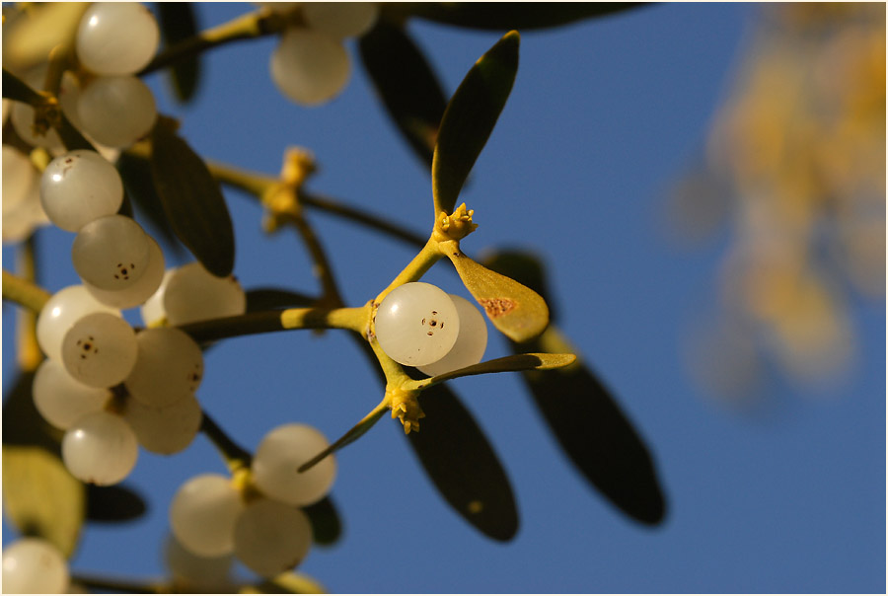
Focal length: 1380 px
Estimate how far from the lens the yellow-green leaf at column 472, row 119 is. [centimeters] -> The depth is 13.4 centimeters.
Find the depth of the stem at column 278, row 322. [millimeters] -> Close to 140 millimeters.
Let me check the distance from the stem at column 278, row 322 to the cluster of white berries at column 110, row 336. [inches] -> They're about 0.8 inches apart.
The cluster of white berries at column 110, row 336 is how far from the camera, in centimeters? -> That's 14.7 centimeters.
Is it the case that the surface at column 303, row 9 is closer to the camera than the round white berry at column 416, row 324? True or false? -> false
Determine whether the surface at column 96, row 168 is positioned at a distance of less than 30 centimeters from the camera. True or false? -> true
